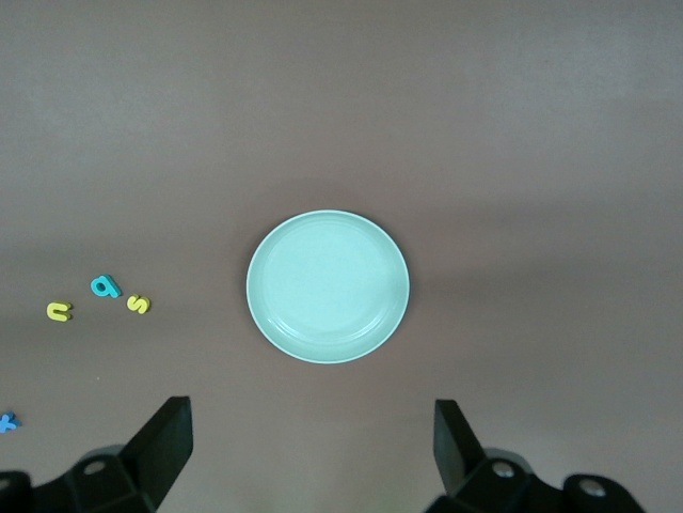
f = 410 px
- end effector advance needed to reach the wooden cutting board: not in this picture
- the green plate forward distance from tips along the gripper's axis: 0.364 m
